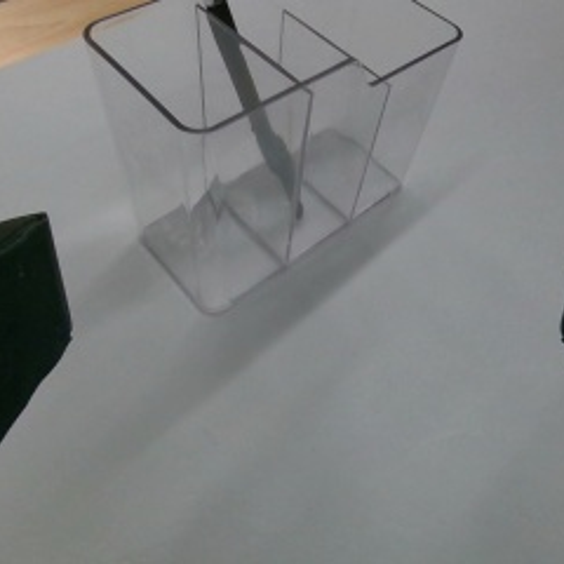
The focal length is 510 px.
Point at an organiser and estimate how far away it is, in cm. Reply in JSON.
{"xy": [266, 135], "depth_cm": 15.0}
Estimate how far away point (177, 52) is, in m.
0.182
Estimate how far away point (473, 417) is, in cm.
20.4
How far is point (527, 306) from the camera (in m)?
0.234
